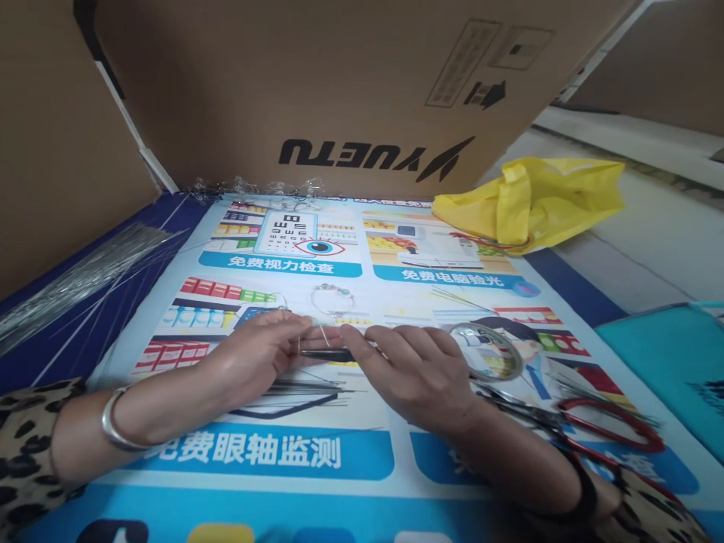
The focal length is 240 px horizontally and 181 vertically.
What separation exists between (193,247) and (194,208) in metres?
0.152

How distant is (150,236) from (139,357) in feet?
0.827

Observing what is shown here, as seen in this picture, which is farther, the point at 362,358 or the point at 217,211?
the point at 217,211

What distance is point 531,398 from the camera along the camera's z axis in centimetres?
30.7

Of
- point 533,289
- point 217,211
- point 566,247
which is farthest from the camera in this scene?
point 566,247

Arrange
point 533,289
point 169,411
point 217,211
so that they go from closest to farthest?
point 169,411, point 217,211, point 533,289

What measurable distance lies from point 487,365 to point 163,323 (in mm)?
382

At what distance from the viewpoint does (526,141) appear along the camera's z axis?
59.1cm

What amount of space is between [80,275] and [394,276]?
441 millimetres

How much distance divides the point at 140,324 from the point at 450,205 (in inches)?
23.27

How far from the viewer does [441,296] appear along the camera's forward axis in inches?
15.28

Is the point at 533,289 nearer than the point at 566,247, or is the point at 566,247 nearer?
the point at 533,289

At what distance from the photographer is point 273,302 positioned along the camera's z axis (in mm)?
296

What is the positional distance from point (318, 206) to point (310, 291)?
28.4 cm

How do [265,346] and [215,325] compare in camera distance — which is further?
[215,325]

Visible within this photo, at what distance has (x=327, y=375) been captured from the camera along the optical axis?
0.252m

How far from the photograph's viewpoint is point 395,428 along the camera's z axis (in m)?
0.238

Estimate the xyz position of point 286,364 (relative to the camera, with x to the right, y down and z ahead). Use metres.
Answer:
(-0.072, 0.120, 0.221)

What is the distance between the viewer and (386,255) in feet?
1.406

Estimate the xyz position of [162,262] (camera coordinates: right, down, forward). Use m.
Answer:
(-0.287, -0.017, 0.289)

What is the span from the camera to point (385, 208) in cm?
55.3

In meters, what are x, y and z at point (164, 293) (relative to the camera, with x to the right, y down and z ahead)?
(-0.253, 0.039, 0.258)

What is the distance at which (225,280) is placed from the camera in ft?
0.983
